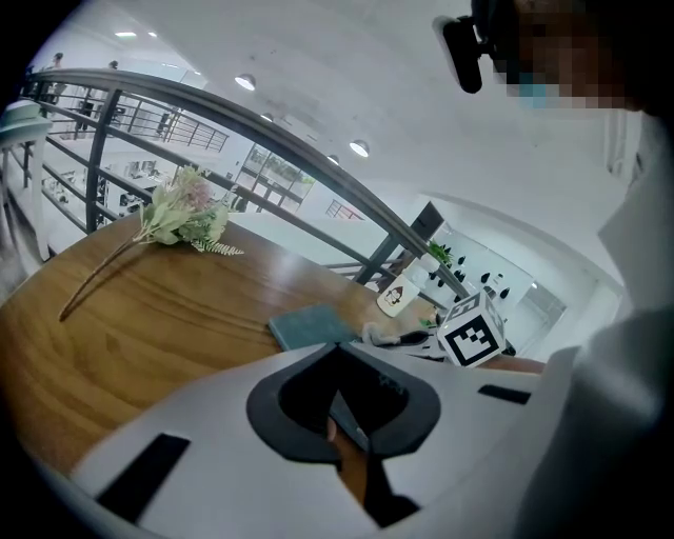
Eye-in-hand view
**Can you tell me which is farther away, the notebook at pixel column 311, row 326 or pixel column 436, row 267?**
Pixel column 436, row 267

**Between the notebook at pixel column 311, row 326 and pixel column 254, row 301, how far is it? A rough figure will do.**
10 cm

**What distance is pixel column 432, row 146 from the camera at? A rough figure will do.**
246 cm

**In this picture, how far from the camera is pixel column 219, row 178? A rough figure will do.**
40 cm

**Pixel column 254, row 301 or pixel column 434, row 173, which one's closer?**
Pixel column 254, row 301

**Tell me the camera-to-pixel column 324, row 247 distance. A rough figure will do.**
217 cm

